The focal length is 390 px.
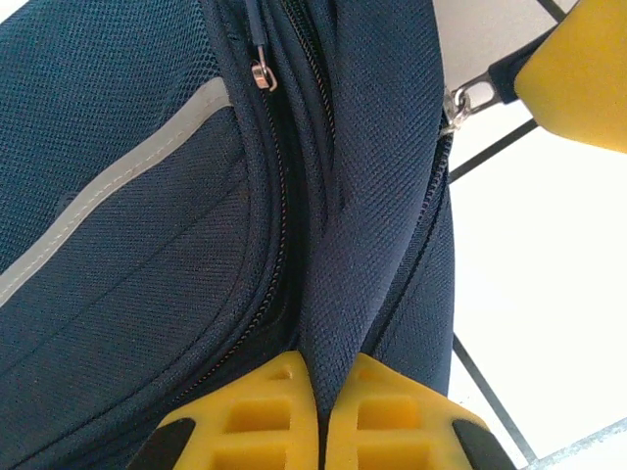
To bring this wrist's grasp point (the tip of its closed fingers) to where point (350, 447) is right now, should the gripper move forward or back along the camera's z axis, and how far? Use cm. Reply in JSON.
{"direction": "back", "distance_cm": 3.6}

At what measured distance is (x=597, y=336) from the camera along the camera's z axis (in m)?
0.13

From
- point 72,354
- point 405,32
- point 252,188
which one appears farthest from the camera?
point 72,354

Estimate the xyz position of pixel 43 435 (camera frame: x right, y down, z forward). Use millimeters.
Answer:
(-101, 75, 145)

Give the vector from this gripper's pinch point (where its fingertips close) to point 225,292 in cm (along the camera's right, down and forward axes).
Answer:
(-3.0, -1.6, 3.4)

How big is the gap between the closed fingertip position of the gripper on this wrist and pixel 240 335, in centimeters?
3.9

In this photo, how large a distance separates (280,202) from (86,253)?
8.6 centimetres

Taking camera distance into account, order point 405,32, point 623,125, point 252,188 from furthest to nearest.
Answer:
point 252,188 > point 405,32 > point 623,125

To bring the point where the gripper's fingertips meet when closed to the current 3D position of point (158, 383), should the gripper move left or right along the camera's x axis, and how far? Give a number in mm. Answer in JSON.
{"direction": "left", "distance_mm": 52}

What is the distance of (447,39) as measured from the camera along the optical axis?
15.4 centimetres

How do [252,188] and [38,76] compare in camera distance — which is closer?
[252,188]

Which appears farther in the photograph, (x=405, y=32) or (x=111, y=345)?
(x=111, y=345)

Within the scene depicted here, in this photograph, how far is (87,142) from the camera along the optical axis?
0.15 meters

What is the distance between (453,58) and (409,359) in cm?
11.7

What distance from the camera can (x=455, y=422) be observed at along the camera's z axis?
6.3cm

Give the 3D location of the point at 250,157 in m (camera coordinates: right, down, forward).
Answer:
(-0.020, -0.026, 0.125)

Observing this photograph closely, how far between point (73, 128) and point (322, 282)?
0.13 metres

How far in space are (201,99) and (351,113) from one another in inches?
2.80

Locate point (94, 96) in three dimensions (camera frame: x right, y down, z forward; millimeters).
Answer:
(-84, -54, 148)

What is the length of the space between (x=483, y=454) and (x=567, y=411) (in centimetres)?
10.1

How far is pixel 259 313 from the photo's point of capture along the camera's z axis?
0.407 feet

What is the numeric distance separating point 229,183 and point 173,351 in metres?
0.06

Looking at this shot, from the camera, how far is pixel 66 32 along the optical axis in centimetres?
14.7

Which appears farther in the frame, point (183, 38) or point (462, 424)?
point (183, 38)

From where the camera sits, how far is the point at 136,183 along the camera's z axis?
0.15 metres

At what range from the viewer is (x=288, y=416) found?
0.224 ft

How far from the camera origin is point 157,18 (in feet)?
0.46
